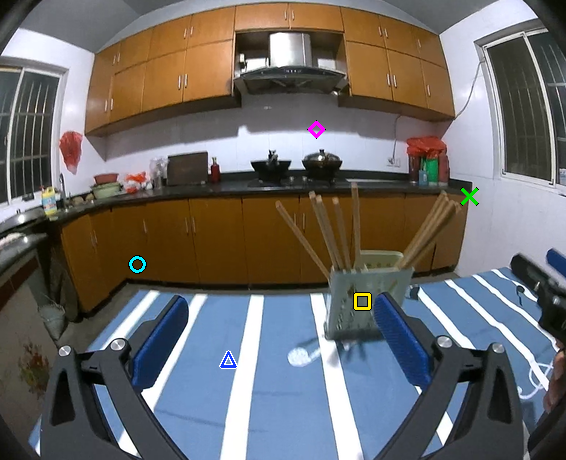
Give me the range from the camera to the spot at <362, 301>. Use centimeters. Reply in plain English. The camera is 32.2 centimetres from the spot at <362, 301>.
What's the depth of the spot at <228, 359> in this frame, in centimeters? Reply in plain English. Around 30.8 centimetres.
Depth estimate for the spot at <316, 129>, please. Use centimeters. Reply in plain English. Around 186.4 centimetres.
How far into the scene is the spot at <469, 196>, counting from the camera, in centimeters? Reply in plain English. I'd estimate 145.9 centimetres.
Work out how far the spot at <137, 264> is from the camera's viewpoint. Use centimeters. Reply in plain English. Maybe 157.4 centimetres.
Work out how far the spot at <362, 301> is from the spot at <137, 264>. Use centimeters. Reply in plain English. I get 184.8 centimetres.
